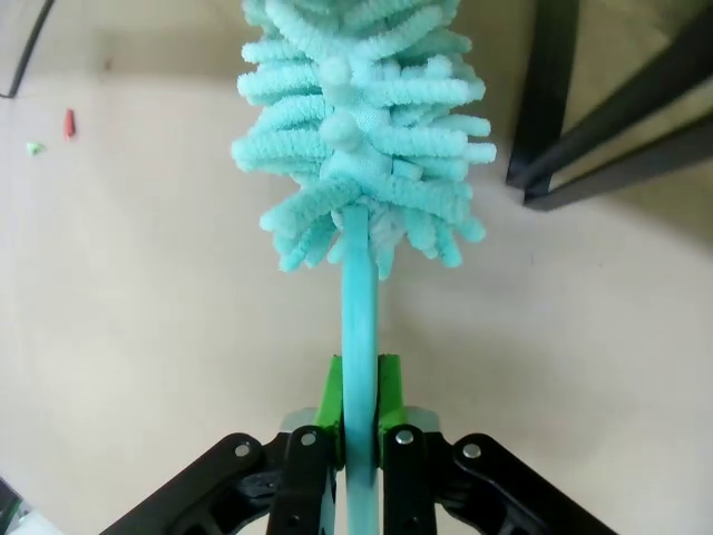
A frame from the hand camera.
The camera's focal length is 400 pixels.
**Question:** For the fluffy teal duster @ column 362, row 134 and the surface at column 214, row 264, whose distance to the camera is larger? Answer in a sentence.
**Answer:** The surface at column 214, row 264 is farther.

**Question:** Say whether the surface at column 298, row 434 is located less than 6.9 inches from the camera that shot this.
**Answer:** yes

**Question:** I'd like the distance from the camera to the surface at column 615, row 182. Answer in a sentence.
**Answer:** I'd estimate 3.5 inches.

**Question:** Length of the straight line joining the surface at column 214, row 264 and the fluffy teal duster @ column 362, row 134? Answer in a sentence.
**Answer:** It's about 5.7 inches.

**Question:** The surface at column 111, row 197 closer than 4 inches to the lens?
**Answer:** no

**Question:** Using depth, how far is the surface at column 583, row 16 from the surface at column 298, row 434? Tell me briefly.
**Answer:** Roughly 9.6 inches.

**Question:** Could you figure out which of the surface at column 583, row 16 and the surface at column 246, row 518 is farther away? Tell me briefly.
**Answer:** Looks like the surface at column 583, row 16.

